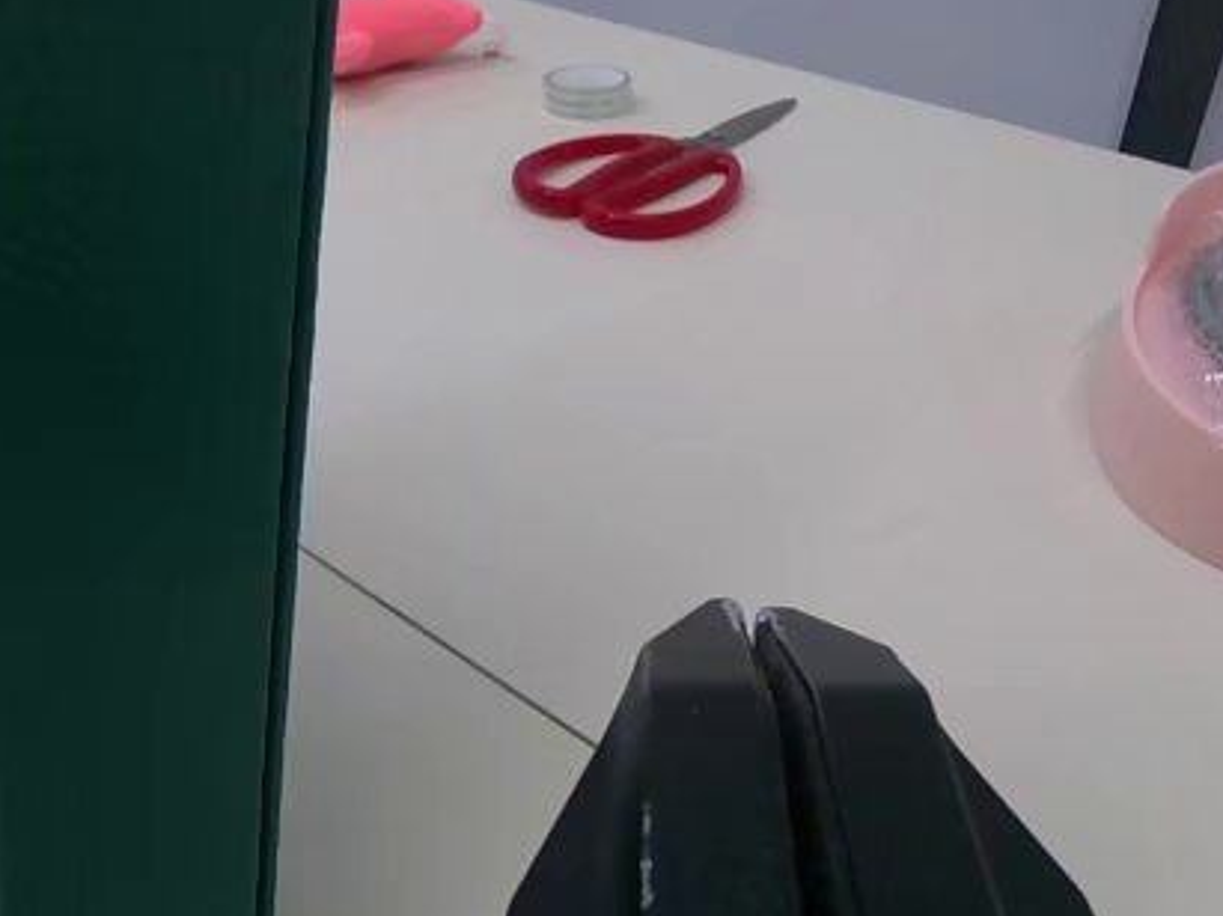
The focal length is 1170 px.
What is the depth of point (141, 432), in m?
0.082
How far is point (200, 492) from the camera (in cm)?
8.8
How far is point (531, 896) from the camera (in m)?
0.069
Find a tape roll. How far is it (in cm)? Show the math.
Location: (581, 90)
Edge pixels: (543, 90), (635, 90)
Size in pixels = 635 - 543 = 92 px
Real size ≈ 4.1 cm
Distance from the camera = focal length · real size / size in pixels = 1170 · 4.1 / 92 = 52.1 cm
